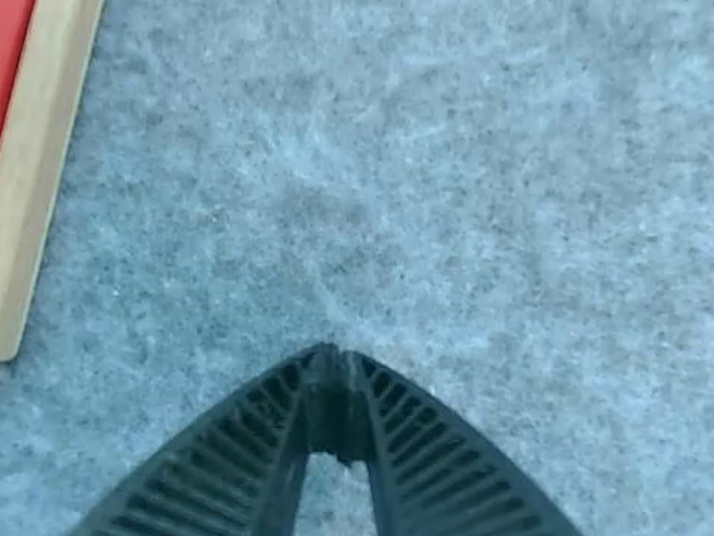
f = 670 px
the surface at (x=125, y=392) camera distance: 141 millimetres.
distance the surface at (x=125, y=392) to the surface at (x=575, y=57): 116 millimetres.
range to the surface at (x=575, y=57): 139 millimetres.
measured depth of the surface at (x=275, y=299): 140 millimetres.
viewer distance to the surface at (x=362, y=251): 139 millimetres.
